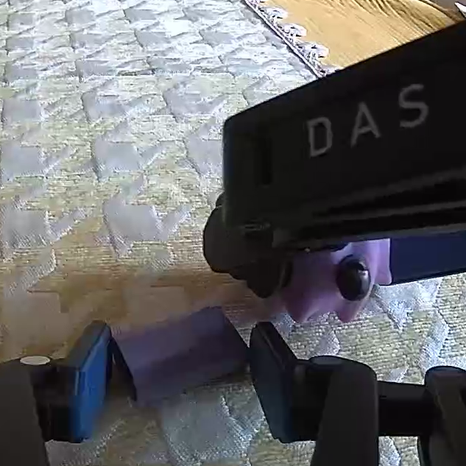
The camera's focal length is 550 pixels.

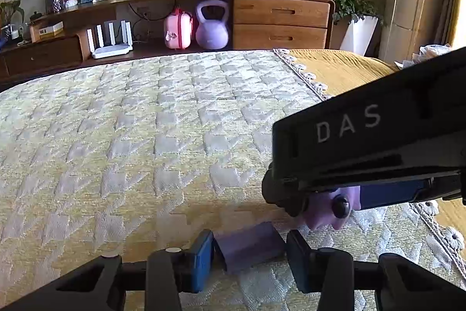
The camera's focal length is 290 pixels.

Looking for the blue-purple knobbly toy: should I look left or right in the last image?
right

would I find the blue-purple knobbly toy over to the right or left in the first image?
right

